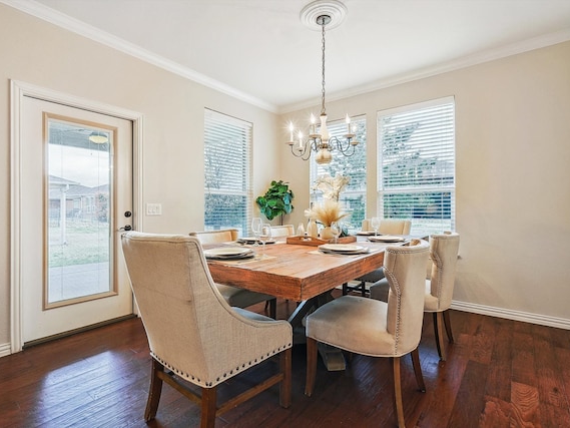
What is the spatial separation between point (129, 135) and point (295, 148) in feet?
7.90

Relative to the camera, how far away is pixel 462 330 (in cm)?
283

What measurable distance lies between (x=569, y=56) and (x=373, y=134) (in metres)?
1.87

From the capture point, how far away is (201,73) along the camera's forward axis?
11.8 feet

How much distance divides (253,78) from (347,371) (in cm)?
329

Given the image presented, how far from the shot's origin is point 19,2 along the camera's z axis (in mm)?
2265

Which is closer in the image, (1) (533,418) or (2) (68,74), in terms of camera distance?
(1) (533,418)

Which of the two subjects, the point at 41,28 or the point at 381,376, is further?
the point at 41,28

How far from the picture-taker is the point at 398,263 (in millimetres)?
1473

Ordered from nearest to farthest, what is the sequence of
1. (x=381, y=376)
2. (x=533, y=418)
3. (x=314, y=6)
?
(x=533, y=418), (x=381, y=376), (x=314, y=6)

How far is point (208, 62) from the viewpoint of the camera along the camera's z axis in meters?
3.35

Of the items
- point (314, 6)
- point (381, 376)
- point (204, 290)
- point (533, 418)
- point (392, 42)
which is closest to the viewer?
point (204, 290)

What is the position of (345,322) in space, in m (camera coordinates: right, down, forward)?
(0.32, 0.58, 1.67)

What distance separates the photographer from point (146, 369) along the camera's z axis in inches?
81.1

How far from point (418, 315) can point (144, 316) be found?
135 cm

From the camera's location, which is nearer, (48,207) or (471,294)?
(48,207)

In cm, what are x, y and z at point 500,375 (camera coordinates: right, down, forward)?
(138, 103, 203)

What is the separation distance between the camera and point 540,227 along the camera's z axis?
9.81ft

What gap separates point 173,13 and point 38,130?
1.45 metres

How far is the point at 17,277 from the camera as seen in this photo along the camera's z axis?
229cm

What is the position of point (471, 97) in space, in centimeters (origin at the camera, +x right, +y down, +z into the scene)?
(197, -123, 335)

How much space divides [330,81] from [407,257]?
9.93 feet

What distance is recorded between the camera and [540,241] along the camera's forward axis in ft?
9.81
